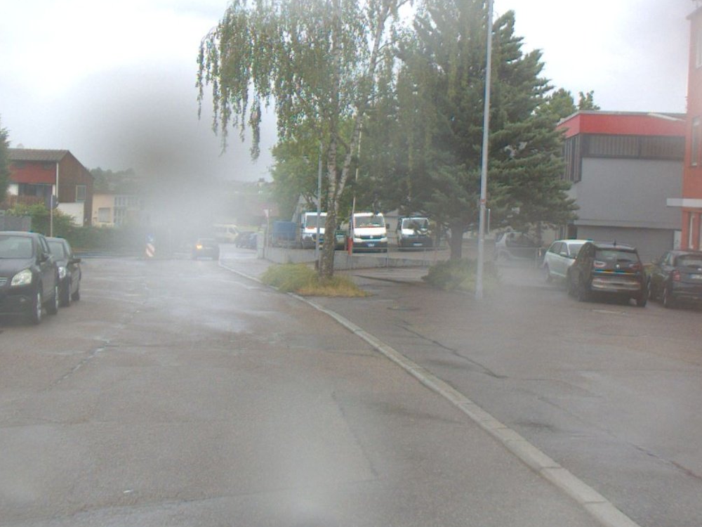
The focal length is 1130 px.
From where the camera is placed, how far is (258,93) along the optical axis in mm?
32624

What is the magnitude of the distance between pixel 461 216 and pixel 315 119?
20.8 ft

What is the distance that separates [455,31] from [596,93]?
169 feet

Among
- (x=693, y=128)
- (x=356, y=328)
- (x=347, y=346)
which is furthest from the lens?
(x=693, y=128)

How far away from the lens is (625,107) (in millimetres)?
48414

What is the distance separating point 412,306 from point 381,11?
9455 millimetres

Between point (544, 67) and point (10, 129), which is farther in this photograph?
point (10, 129)

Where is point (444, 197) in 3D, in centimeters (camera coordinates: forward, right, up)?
(3218, 266, 179)

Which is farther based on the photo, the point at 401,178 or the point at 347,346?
the point at 401,178

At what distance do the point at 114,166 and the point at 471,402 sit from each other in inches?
2389

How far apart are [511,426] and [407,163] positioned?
2440 centimetres

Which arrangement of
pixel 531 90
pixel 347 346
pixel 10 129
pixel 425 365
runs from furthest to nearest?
pixel 10 129
pixel 531 90
pixel 347 346
pixel 425 365

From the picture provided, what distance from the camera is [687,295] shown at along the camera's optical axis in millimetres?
30921

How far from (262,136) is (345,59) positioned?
10.7 feet

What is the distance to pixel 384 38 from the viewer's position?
115ft

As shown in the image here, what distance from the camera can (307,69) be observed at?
98.0 ft

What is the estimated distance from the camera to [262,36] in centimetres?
3156

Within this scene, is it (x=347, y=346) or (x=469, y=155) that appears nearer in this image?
(x=347, y=346)

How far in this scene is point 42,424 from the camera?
942 cm

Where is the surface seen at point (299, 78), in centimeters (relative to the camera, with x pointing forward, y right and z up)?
(3053, -139, 477)

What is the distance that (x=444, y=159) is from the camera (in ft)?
108

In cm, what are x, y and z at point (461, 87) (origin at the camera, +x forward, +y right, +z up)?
(3486, 339, 515)

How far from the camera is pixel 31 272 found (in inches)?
784
